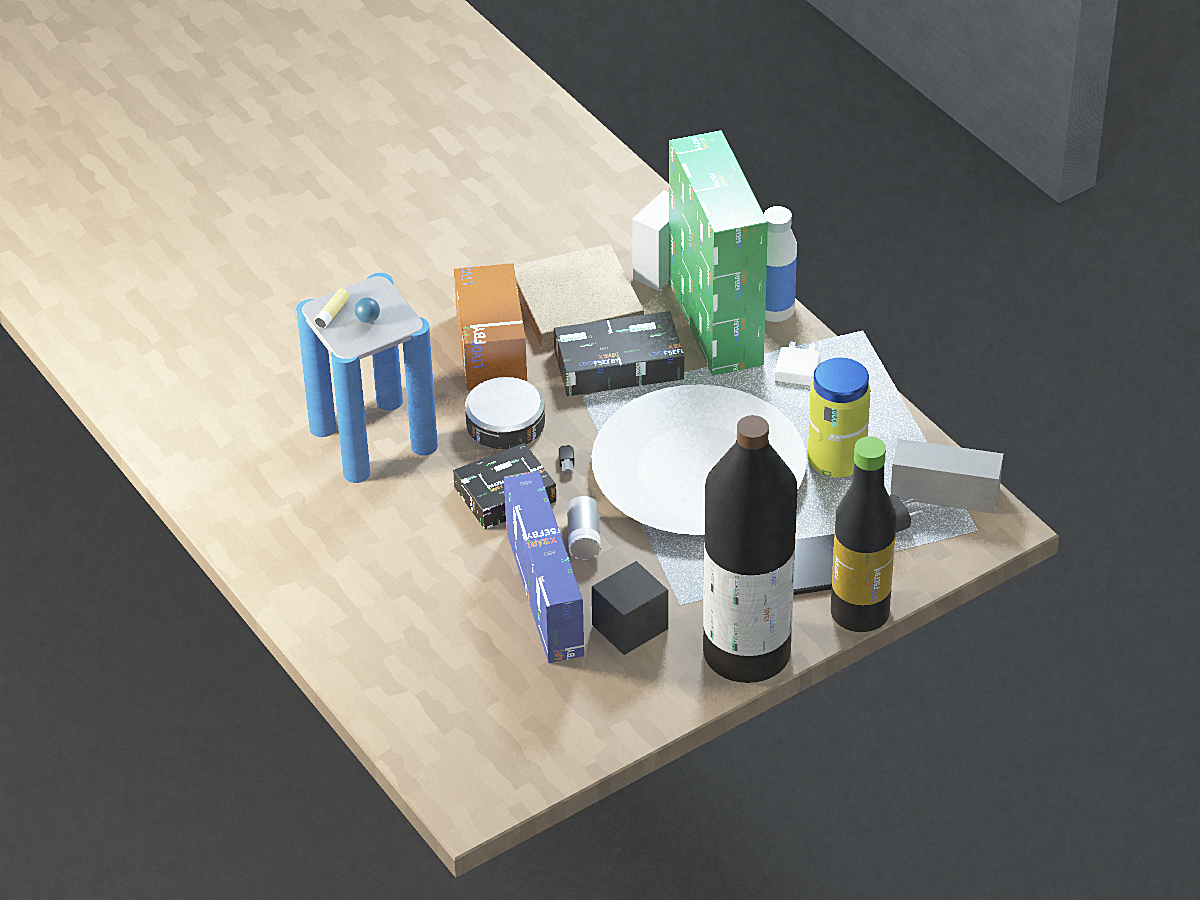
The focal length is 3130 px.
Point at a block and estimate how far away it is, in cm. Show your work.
Location: (946, 475)
Endpoints: (941, 505), (950, 446)
Size in pixels = √((950 − 941)² + (505 − 446)²) = 60 px
True size ≈ 6.3 cm
Depth = focal length × true size ÷ size in pixels = 3130 × 6.3 ÷ 60 = 328.6 cm
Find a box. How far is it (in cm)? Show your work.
Location: (574, 291)
Endpoints: (524, 308), (624, 274)
Size in pixels = √((624 − 524)² + (308 − 274)²) = 106 px
True size ≈ 12.4 cm
Depth = focal length × true size ÷ size in pixels = 3130 × 12.4 ÷ 106 = 366.2 cm
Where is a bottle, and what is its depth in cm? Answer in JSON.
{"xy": [780, 265], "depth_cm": 342.9}
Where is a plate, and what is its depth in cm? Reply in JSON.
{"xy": [679, 451], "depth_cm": 333.4}
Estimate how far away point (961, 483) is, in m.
3.247
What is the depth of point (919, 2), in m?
5.085
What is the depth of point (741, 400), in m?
3.372
